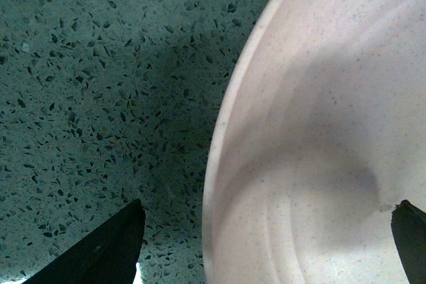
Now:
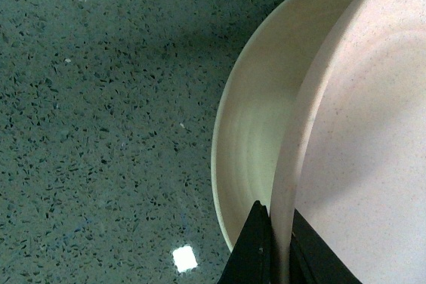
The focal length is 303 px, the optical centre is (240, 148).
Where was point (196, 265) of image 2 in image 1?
out of view
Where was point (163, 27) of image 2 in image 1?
out of view
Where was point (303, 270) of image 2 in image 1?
on the gripper
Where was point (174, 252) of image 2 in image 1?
out of view
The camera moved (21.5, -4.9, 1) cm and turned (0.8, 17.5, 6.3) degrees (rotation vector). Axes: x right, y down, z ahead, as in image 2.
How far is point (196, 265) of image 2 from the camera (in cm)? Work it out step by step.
Same point in image 1: out of view, so can't triangulate
Depth by eye ~ 18.1 cm
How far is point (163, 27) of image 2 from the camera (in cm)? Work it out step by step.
Same point in image 1: out of view, so can't triangulate
Depth by eye ~ 16.6 cm
